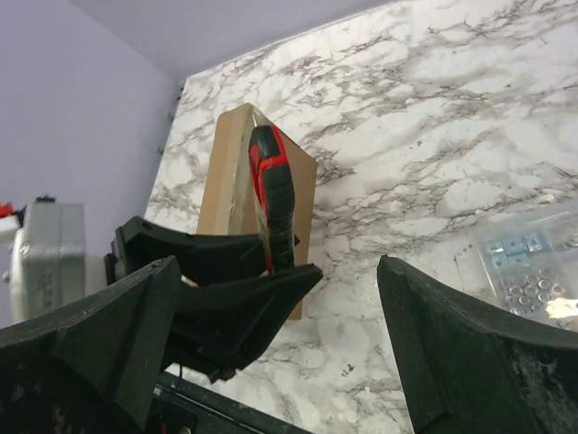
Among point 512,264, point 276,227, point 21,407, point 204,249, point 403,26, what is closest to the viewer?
point 21,407

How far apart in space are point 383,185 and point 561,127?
0.727ft

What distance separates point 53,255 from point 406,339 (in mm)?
141

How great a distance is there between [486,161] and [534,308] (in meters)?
0.189

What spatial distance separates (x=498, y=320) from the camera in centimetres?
8.0

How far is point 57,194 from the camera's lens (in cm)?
77.6

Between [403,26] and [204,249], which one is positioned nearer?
[204,249]

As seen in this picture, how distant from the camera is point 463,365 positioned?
0.082 metres

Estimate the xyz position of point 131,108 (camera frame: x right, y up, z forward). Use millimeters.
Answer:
(-402, 276, 916)

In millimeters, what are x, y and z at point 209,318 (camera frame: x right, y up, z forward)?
(-47, -60, 212)

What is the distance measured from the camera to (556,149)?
16.39 inches

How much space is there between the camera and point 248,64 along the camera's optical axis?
0.830 m

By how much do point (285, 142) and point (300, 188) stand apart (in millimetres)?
75

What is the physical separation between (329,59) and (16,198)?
0.679 metres

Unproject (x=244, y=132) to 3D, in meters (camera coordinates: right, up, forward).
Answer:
(-0.057, 0.108, 0.463)

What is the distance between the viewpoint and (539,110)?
44.0cm

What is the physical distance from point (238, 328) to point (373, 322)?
292mm

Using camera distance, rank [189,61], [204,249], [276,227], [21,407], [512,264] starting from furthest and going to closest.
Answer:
[189,61] → [512,264] → [204,249] → [276,227] → [21,407]

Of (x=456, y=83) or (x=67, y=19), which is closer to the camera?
(x=456, y=83)

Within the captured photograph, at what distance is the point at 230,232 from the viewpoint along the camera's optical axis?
0.422m

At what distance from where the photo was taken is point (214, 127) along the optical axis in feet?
2.715

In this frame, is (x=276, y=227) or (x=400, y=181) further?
(x=400, y=181)

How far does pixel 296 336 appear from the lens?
0.534 metres
